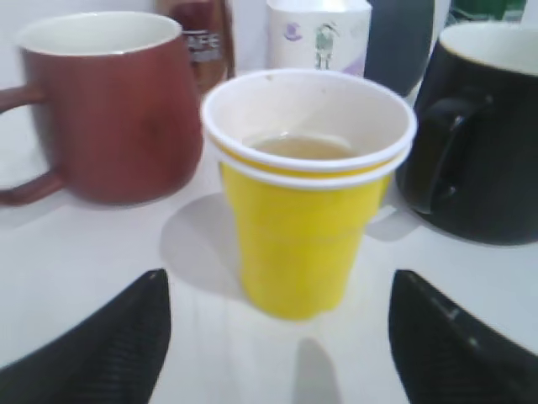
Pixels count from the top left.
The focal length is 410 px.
In the gripper's frame of reference, is the cup at (303, 210) up or down from the jaws' axis, and how much? (in m) Use signs: + is up. +0.024
What side-to-side motion aligns the claw with the cup at (303, 210)? (in m) Count right as positive. +0.008
In the direction the gripper is pointing, how far off is the cup at (303, 210)? (in m) 0.016
